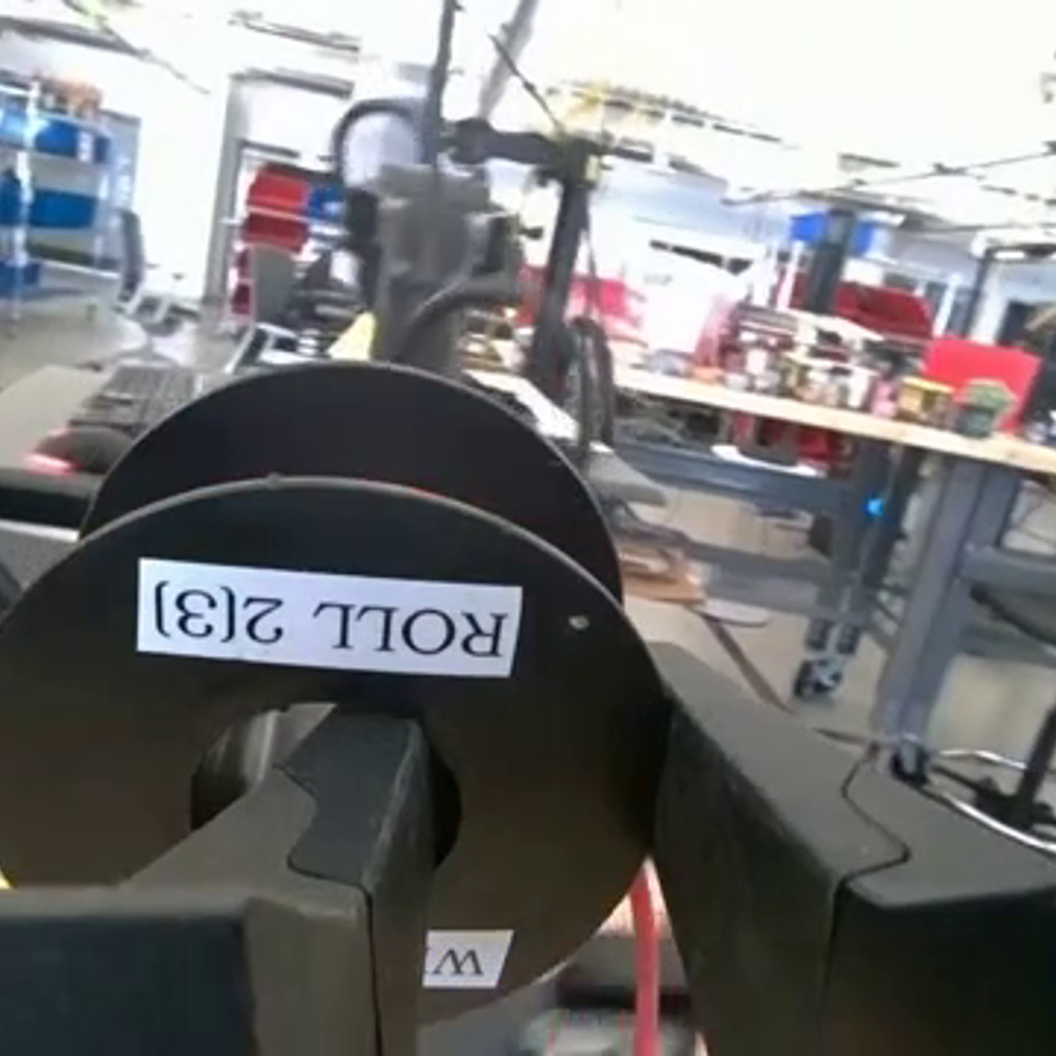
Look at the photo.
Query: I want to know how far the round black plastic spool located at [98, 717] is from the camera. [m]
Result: around 0.09 m
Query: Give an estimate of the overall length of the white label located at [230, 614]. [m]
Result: around 0.04 m
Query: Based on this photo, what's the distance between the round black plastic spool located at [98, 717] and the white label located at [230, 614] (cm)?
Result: around 2 cm
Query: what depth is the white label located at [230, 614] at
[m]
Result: around 0.09 m
